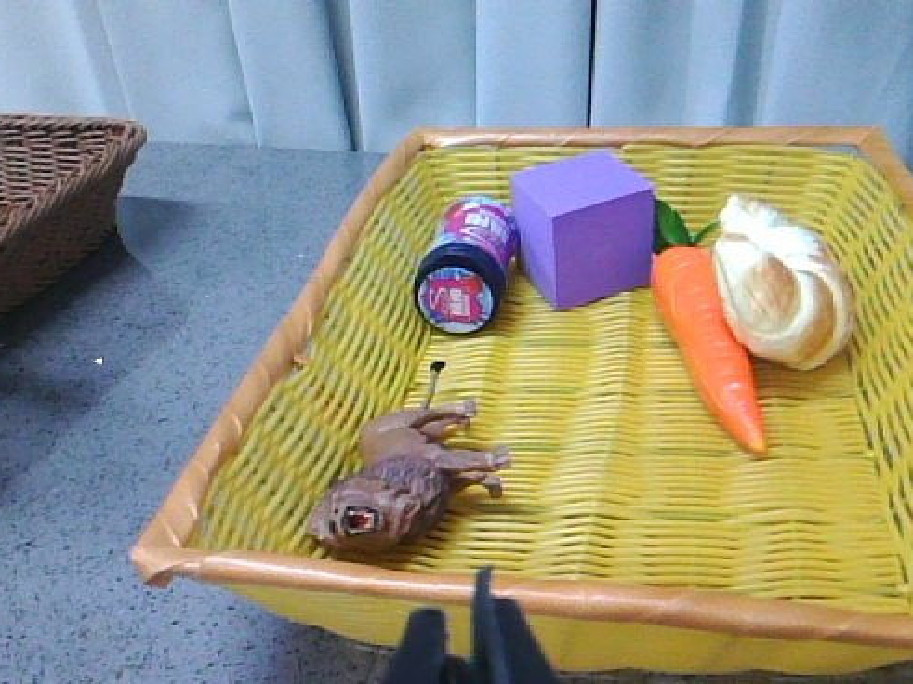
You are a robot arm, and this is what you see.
Query: Poking the shell-like toy near (x=781, y=279) so it moves away from the image's vertical centre line: right or left side?
1: left
2: right
Result: 1
Query: If the purple block near (x=584, y=225) and the brown animal toy near (x=400, y=484) are sorted by x with reverse=False, which ends up last, the brown animal toy near (x=400, y=484) or the purple block near (x=584, y=225)?
1: the brown animal toy
2: the purple block
Result: 2
Query: Which side of the brown animal toy near (x=400, y=484) is the inner side, facing the carrot near (x=707, y=344), in the image, left or right?
1: right
2: left
Result: 1
Query: Does a rightward nudge carry the shell-like toy near (x=781, y=279) toward the centre or away from the centre of the image?
1: toward the centre
2: away from the centre
Result: 2
